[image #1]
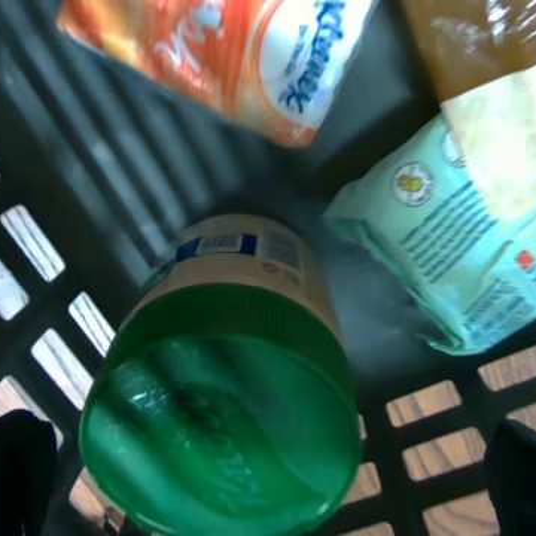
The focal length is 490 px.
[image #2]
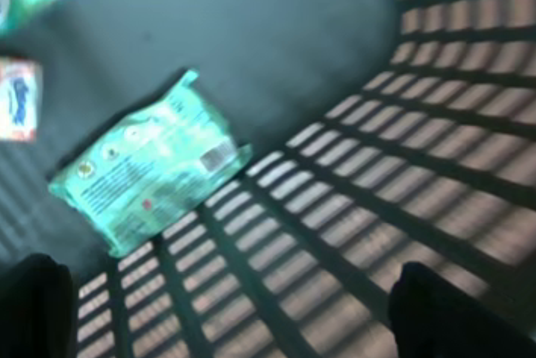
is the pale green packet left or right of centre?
left

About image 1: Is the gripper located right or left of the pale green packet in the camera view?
left

